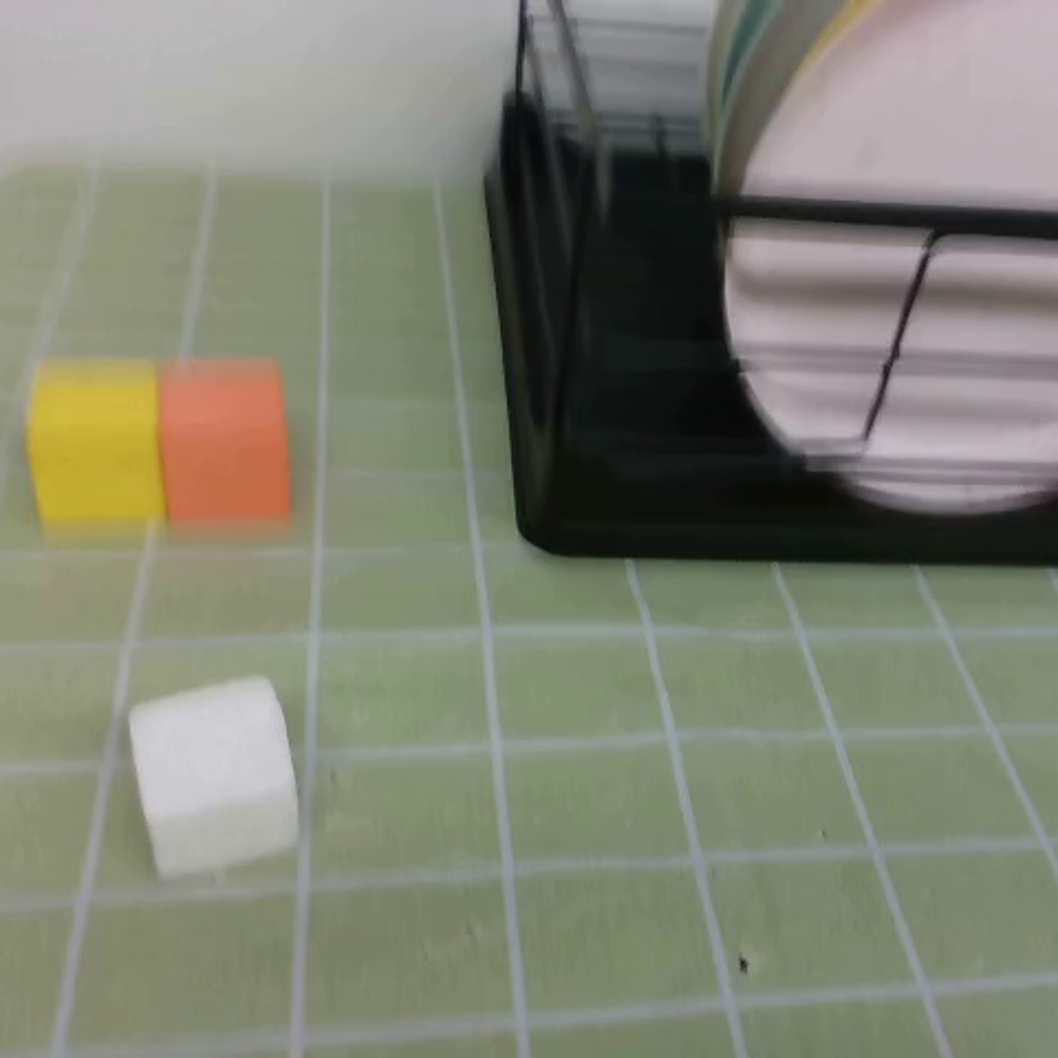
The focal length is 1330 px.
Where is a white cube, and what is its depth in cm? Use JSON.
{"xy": [212, 748], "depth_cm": 32.3}
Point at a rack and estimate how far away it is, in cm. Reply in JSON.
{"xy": [642, 446], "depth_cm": 43.3}
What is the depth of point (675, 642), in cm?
41.8
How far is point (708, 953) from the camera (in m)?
0.331
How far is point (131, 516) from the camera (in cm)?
42.8
